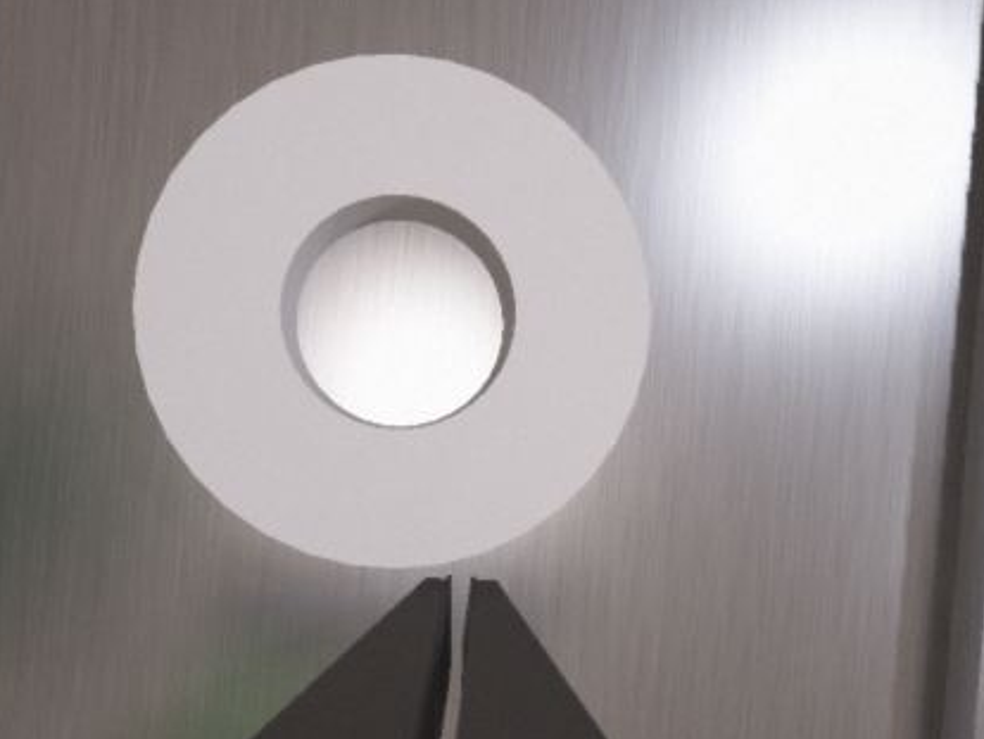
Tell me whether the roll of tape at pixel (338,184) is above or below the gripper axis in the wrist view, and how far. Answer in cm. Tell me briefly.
6.1cm up in the wrist view.
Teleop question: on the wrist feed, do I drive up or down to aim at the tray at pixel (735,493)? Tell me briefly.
Looks like up.
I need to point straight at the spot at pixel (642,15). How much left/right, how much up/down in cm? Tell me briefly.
2.7cm to the right and 8.7cm up.
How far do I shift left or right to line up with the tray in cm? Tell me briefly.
Maybe 4.3cm to the right.
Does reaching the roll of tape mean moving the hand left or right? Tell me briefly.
Left, judging by the image.
